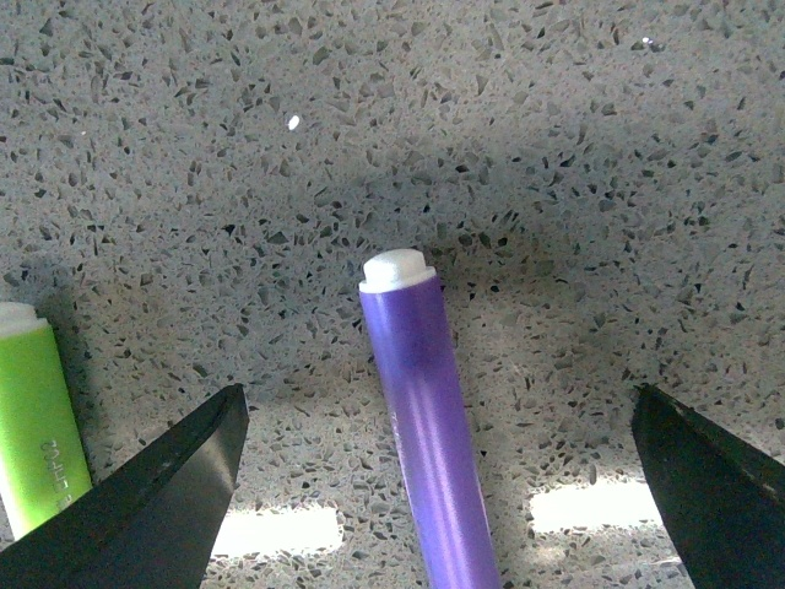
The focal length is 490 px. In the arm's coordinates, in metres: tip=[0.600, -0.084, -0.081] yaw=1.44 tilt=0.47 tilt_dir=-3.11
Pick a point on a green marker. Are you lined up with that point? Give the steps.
Green marker: pixel (44, 475)
Spot straight below the gripper: (434, 404)
Error right in the image ≈ -0.081 m
Error up in the image ≈ -0.017 m
Image right, in the arm's axes = (cos(yaw), sin(yaw)) = (cos(1.44), sin(1.44)) = (0.130, 0.991)
Image up, in the arm's axes = (-sin(yaw), cos(yaw)) = (-0.991, 0.130)
Move = error right × image right + error up × image up = -0.081 × (0.130, 0.991) + (-0.017) × (-0.991, 0.130) = (0.006, -0.082) m
Goal = tip + move = (0.600, -0.084) + (0.006, -0.082) = (0.606, -0.166) m
Length of the move = √(0.006² + (-0.082)²) = 0.082 m
Lined up (within 0.02 m)? 0.082 ≥ 0.02, so no
